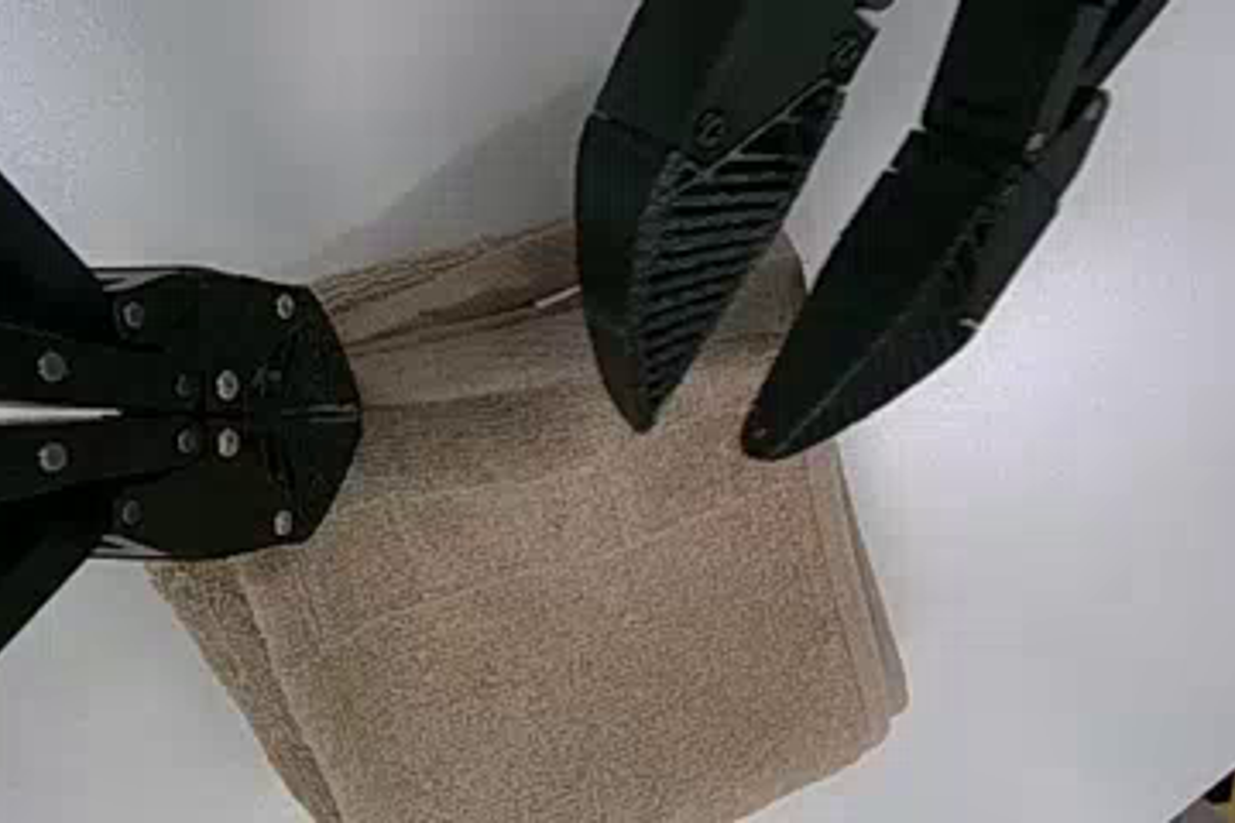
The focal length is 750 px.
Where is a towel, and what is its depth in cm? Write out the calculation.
Pixel: (564, 636)
Endpoints: (194, 632), (840, 471)
Size in the image = sqrt((840 - 194)^2 + (632 - 471)^2) = 666 px
Physical size ≈ 18.8 cm
Depth = focal length * physical size / size in the image = 750 * 18.8 / 666 = 21.2 cm
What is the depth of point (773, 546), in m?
0.232
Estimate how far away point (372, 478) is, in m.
0.192
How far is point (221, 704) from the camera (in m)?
0.225
